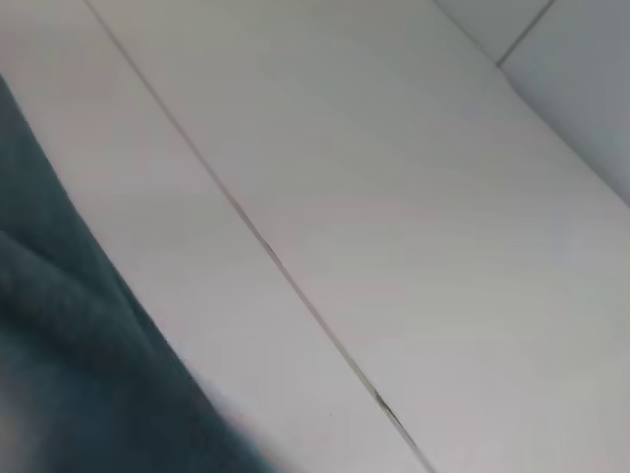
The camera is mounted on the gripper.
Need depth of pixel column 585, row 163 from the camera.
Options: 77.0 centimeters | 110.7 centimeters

77.0 centimeters

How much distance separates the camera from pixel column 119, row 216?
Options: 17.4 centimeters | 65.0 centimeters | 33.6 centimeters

33.6 centimeters

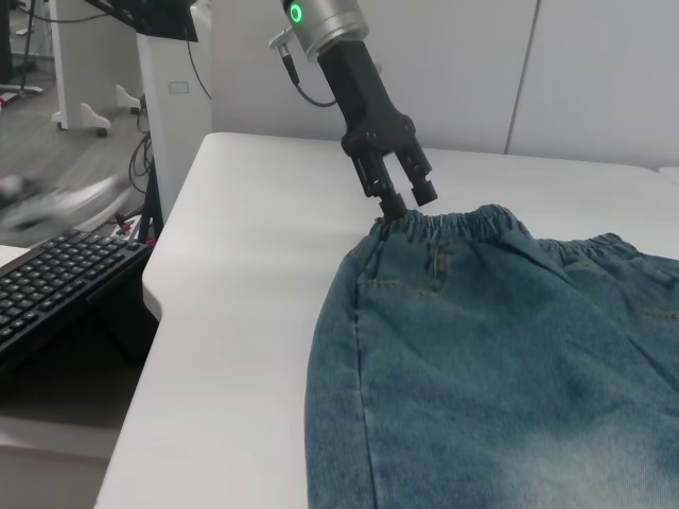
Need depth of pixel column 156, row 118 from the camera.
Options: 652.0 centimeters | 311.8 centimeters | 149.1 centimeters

149.1 centimeters

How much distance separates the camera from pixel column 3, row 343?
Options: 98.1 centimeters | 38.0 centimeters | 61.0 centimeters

61.0 centimeters

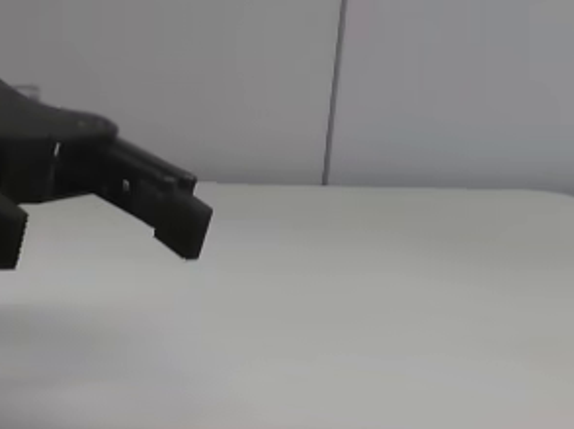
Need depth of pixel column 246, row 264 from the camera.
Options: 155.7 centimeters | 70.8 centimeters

70.8 centimeters

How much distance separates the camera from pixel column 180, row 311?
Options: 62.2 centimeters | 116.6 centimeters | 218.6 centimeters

62.2 centimeters

